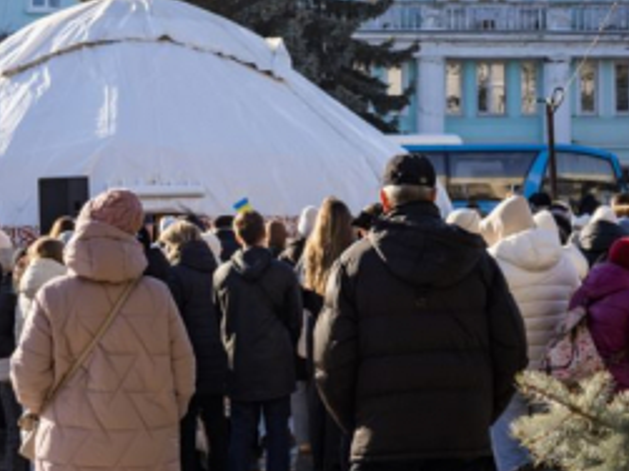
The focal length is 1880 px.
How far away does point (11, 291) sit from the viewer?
12155 millimetres

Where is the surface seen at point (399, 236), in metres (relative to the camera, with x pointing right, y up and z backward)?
(0.32, 0.00, -7.17)

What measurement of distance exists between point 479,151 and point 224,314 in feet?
86.2

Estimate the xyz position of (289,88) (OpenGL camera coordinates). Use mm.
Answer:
(-388, 2277, -29180)

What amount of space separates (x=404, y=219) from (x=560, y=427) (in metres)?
2.47

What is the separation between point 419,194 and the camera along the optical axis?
731 cm

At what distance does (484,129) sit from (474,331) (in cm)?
4649

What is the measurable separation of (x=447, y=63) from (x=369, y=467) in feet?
153

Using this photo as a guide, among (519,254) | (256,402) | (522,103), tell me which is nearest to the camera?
(519,254)

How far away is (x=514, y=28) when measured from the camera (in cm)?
5314

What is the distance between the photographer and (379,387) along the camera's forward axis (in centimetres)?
712

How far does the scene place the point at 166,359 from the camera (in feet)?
23.7

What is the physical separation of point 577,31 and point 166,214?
2963 centimetres

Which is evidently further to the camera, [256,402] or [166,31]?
[166,31]

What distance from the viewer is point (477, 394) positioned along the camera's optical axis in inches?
285

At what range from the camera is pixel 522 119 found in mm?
53884

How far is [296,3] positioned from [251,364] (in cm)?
2628

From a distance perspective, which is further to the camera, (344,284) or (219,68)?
(219,68)

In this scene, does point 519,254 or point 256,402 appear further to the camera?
point 256,402

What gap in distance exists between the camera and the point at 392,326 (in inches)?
280

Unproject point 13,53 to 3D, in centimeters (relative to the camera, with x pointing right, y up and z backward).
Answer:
(-462, 280, -2861)

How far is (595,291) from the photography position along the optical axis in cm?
897

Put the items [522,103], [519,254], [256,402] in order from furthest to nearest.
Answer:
1. [522,103]
2. [256,402]
3. [519,254]
